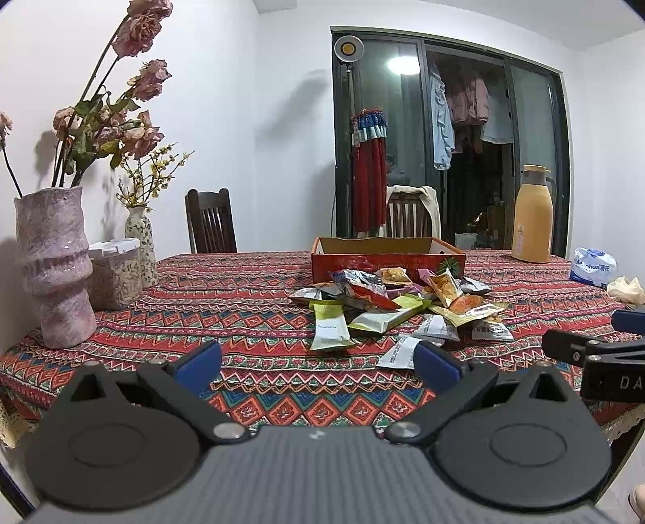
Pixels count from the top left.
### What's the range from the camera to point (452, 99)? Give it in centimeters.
Point (452, 99) lies at roughly 261.9 centimeters from the camera.

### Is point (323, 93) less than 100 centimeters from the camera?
nope

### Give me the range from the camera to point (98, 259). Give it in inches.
The range from the camera to point (98, 259) is 17.7 inches.

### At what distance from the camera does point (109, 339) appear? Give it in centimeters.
From the viewpoint of this photo, point (109, 339) is 37.2 centimeters away.

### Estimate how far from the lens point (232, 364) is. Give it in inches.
In camera coordinates, point (232, 364) has a depth of 13.1 inches.

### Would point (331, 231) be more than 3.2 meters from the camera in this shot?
nope

